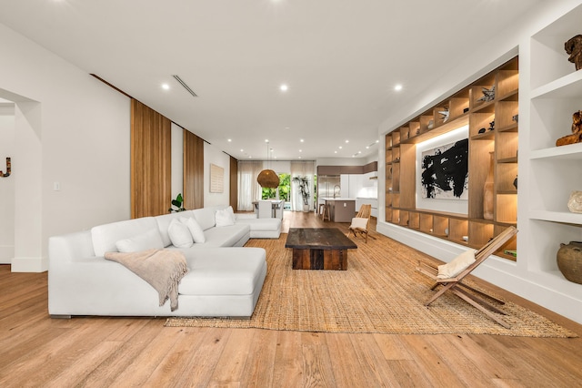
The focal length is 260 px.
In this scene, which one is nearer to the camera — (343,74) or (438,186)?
(343,74)

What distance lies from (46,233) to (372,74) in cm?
511

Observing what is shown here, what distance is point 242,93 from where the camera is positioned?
471cm

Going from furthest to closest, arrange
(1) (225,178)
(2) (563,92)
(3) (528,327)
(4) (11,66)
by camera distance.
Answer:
1. (1) (225,178)
2. (4) (11,66)
3. (2) (563,92)
4. (3) (528,327)

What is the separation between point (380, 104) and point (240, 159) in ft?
30.5

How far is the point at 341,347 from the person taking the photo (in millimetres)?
1821

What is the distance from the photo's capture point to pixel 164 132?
6176mm

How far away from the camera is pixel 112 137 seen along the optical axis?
4.58 meters

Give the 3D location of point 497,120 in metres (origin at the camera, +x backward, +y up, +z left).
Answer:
(-3.20, 0.90, -2.53)

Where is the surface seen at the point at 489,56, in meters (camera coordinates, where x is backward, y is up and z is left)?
(-3.17, 1.67, -2.41)

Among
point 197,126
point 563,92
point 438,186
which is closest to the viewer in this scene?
point 563,92

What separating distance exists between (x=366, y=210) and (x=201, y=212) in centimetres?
364

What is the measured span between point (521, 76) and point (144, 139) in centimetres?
605

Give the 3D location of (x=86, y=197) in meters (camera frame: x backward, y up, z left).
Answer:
(-4.06, -0.05, 3.17)

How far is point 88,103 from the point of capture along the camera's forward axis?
13.5 ft

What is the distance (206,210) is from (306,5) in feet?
12.1

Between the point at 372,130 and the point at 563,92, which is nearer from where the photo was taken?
the point at 563,92

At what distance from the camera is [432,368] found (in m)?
1.61

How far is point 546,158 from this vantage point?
8.57 ft

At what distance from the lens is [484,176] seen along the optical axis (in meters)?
3.82

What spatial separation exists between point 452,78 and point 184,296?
449 centimetres

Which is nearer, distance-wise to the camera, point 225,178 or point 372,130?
point 372,130

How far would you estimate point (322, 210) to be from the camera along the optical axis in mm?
11422
